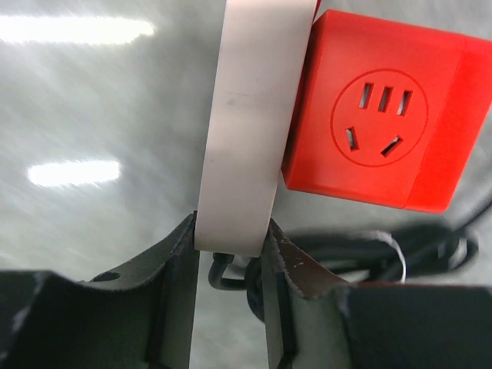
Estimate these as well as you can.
**Question:** If a tool sweeps the strip at x=246, y=115 leftward in the camera image, does the strip at x=246, y=115 get closer to the red cube at x=384, y=108?
**Answer:** No

**Question:** In pixel coordinates, is x of the strip at x=246, y=115 minus x of the red cube at x=384, y=108 positive or negative?
**Answer:** Negative

